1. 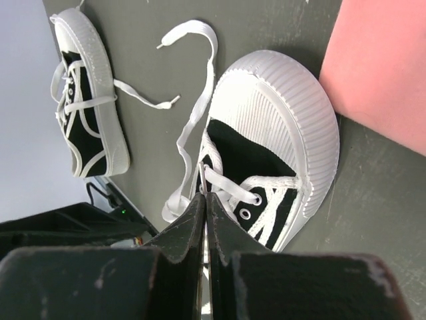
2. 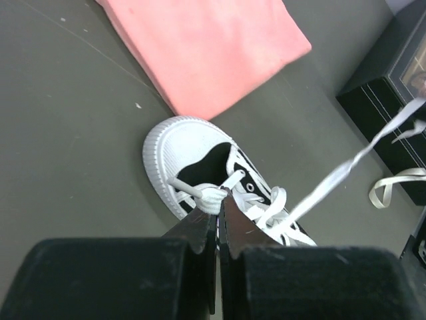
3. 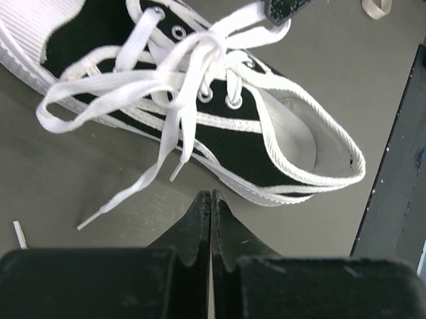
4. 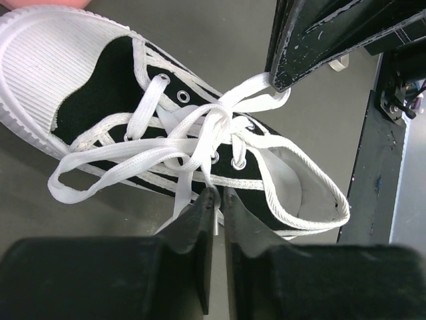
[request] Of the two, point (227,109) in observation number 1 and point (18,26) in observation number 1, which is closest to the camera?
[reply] Looks like point (227,109) in observation number 1.
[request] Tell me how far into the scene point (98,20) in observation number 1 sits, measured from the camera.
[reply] About 0.337 m from the camera.
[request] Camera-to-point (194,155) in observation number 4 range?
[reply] About 0.131 m.
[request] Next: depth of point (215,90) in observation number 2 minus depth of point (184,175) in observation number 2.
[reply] By about 0.063 m.
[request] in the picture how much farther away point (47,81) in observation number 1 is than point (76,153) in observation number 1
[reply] I'd say 0.230 m.
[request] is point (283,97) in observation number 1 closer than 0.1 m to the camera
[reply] nope
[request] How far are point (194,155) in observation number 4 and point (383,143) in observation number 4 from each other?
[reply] The distance is about 0.385 m.
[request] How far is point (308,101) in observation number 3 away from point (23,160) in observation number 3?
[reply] It comes to 0.177 m.
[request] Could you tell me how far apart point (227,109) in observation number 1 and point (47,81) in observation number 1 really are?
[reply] Estimated: 0.609 m.
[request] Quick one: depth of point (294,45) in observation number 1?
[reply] It's about 0.162 m away.
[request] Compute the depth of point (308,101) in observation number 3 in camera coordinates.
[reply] That's 0.185 m.
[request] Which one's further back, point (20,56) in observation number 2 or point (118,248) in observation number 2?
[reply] Point (20,56) in observation number 2, by depth.
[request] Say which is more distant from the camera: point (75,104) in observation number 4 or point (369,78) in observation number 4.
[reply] The farther one is point (369,78) in observation number 4.
